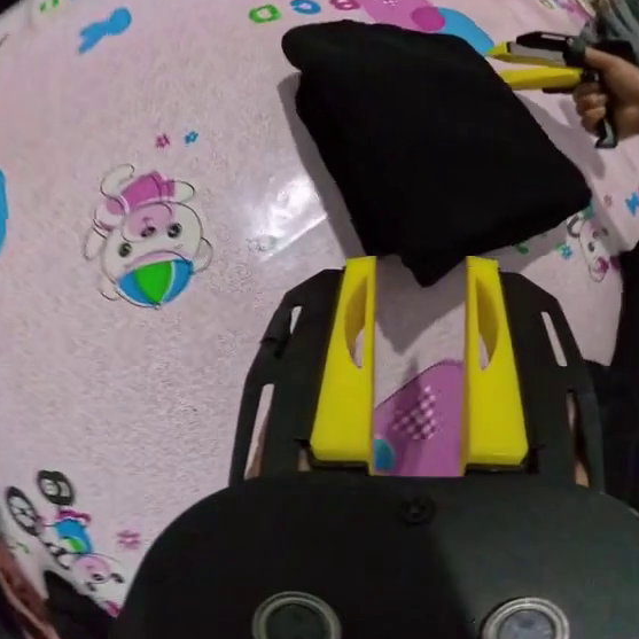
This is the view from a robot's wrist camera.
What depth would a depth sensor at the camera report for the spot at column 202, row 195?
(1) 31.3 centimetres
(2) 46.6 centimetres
1
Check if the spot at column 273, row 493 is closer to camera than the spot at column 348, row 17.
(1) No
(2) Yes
2
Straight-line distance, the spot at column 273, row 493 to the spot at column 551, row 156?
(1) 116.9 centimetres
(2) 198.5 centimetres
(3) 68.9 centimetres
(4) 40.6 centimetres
4
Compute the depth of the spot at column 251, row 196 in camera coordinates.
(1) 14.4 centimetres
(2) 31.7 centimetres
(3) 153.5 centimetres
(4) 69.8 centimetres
2
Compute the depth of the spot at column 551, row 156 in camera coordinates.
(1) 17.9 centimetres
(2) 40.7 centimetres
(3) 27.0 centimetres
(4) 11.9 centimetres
3
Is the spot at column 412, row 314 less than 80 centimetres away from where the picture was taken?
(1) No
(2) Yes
2
